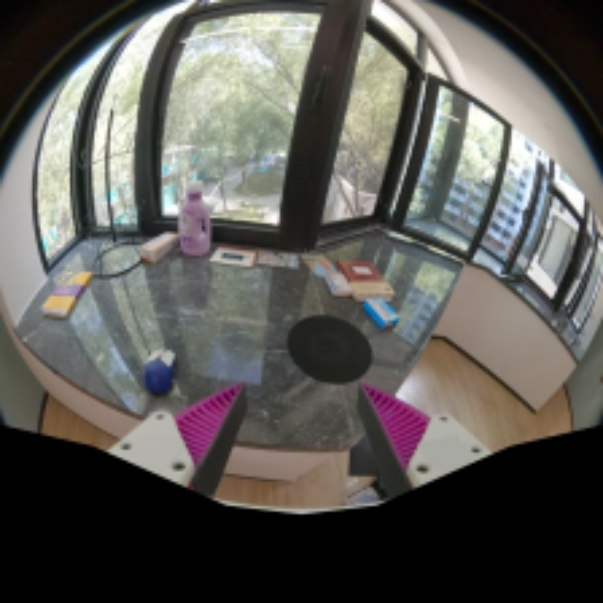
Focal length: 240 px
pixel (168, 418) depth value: 9.1 centimeters.
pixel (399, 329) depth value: 68.0 centimeters.
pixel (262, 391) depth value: 45.4 centimeters.
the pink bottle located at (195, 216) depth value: 71.0 centimeters.
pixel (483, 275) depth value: 150.7 centimeters.
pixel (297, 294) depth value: 72.3 centimeters.
